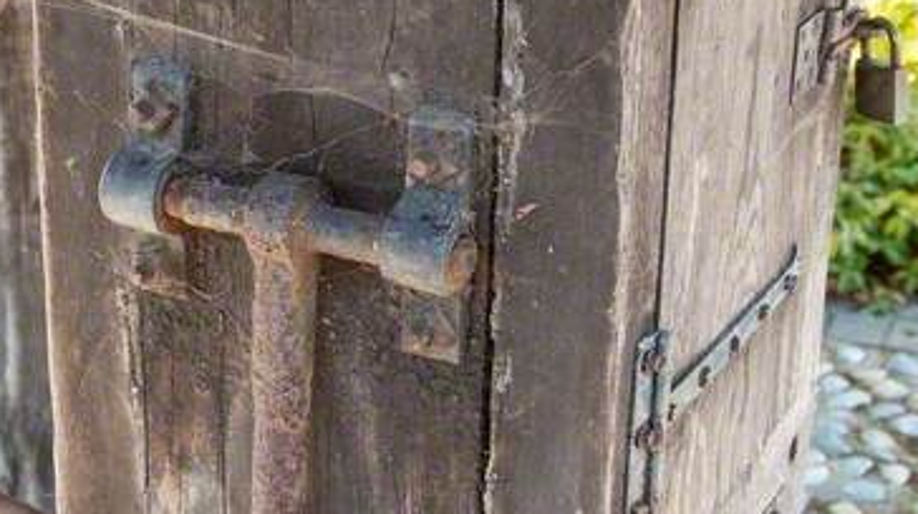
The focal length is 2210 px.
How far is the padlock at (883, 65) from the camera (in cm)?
252.7
